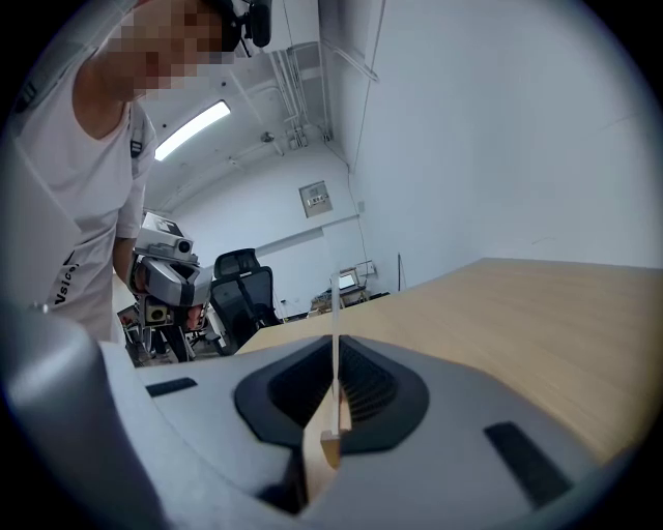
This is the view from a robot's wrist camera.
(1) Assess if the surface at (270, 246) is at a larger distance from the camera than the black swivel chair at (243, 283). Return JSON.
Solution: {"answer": true}
